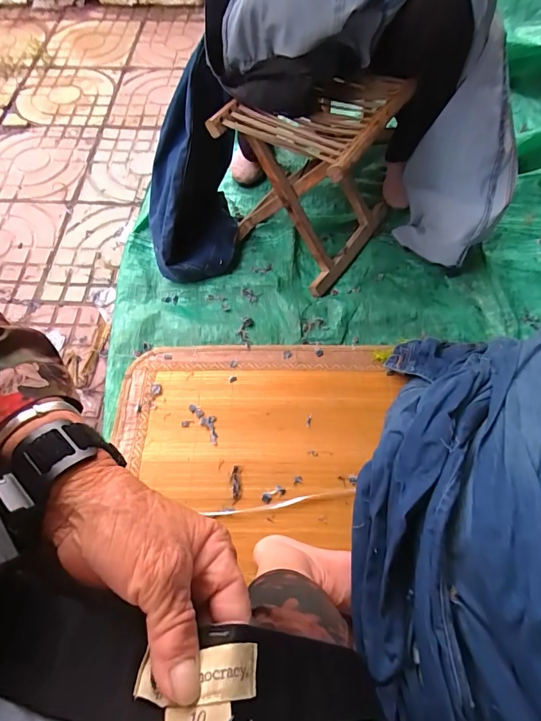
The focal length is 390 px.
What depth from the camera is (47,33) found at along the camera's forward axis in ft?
4.871

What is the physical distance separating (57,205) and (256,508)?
911 mm

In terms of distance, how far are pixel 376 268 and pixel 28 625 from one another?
84.7 cm

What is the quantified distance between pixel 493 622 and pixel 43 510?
0.516m

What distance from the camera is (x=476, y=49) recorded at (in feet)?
2.167

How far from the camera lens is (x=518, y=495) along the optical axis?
47.7 centimetres

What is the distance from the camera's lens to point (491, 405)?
56.8 centimetres

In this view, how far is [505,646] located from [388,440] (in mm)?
268

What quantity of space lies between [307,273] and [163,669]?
0.791 metres

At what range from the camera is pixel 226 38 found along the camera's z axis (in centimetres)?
67.4

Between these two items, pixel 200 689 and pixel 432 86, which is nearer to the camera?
pixel 200 689

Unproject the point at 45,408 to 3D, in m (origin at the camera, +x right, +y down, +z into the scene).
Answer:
(-0.137, 0.029, 0.238)

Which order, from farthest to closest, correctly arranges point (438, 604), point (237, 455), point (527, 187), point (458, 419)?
point (527, 187) > point (237, 455) > point (458, 419) > point (438, 604)

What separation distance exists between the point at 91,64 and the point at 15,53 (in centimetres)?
28.6

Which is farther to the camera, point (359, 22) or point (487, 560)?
point (359, 22)

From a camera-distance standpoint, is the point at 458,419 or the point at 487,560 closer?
the point at 487,560

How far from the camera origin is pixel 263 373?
2.470ft

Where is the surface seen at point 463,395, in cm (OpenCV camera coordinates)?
(28.7, 5.2, 58.0)

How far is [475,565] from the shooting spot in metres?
0.493

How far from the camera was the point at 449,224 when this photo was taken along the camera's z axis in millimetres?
863

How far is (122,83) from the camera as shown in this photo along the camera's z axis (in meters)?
1.287

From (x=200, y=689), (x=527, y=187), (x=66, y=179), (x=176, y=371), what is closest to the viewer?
(x=200, y=689)

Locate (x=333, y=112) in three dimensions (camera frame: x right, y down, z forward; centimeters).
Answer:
(11.2, -43.9, 69.1)
